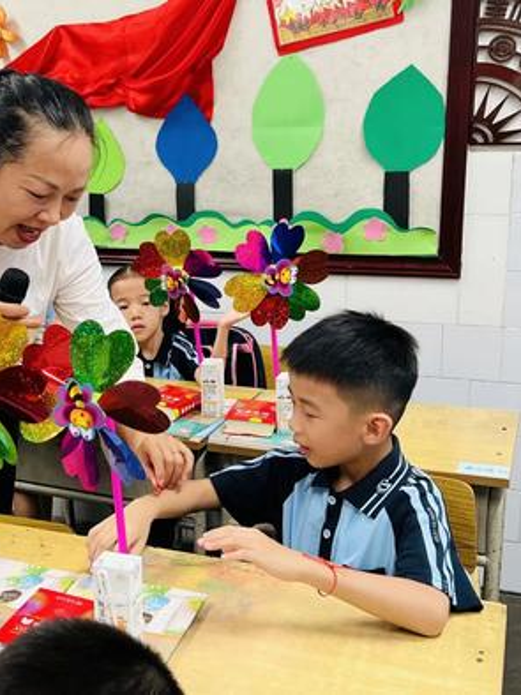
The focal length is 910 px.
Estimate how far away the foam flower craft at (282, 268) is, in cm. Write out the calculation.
Endpoints: (278, 221), (278, 330)
Real span ≈ 30.7 cm
Span in pixels = 330 − 221 = 109 px
Distance = focal length × real span / span in pixels = 910 × 30.7 / 109 = 256.3 cm
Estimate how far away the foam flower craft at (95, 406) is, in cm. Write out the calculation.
Endpoints: (94, 320), (94, 490)
Real span ≈ 25.0 cm
Span in pixels = 490 − 320 = 170 px
Distance = focal length × real span / span in pixels = 910 × 25.0 / 170 = 133.8 cm
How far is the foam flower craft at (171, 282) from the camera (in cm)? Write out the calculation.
Endpoints: (141, 243), (200, 321)
Real span ≈ 30.1 cm
Span in pixels = √((200 − 141)² + (321 − 243)²) = 98 px
Distance = focal length × real span / span in pixels = 910 × 30.1 / 98 = 279.5 cm
